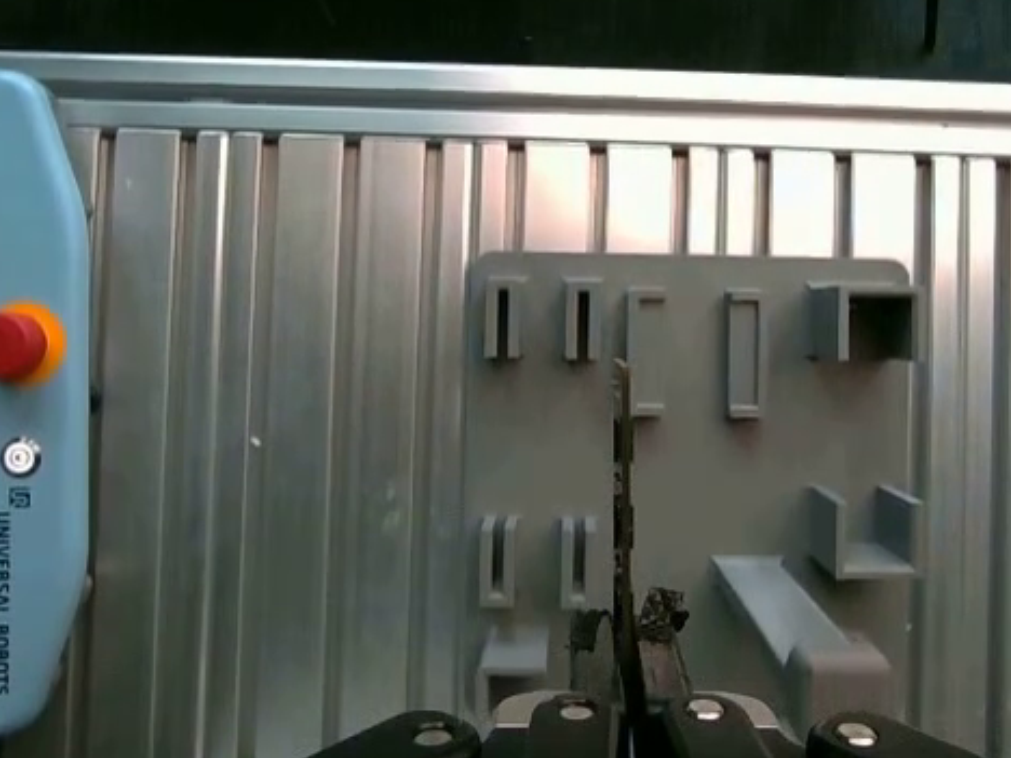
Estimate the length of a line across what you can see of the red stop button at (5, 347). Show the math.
True size ≈ 2.9 cm
Edge pixels: (5, 312), (5, 381)
Apparent size = 381 − 312 = 69 px
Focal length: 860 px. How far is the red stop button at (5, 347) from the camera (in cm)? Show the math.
Distance from the camera = focal length × true size ÷ apparent size = 860 × 2.9 ÷ 69 = 36.1 cm
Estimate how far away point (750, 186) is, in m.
0.414
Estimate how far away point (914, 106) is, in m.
0.415
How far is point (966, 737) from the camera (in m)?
0.405
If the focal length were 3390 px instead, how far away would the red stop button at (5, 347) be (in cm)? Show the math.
Distance from the camera = focal length × true size ÷ apparent size = 3390 × 2.9 ÷ 69 = 142.5 cm
